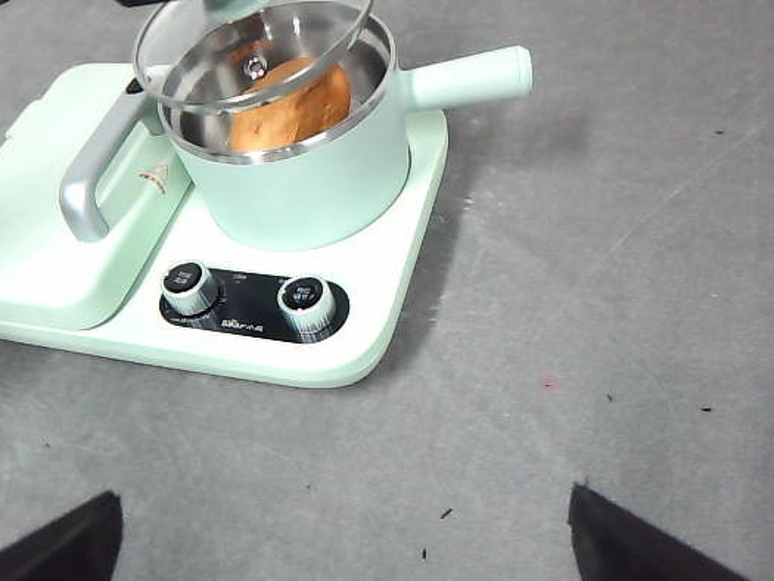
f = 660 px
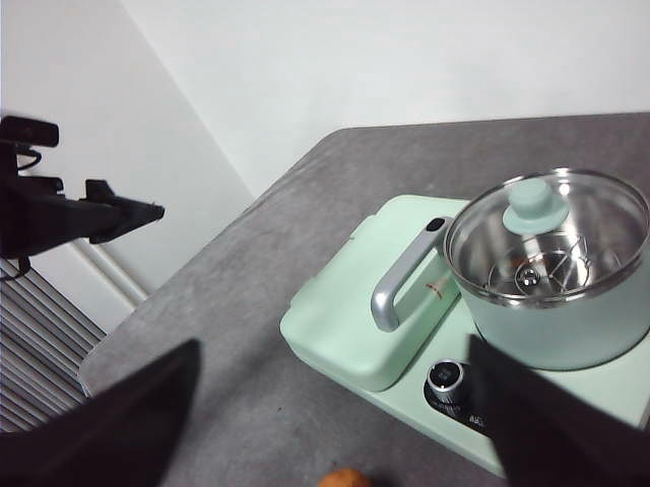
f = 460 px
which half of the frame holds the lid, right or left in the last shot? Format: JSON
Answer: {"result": "right"}
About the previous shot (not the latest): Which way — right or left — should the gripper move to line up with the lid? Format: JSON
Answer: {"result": "left"}
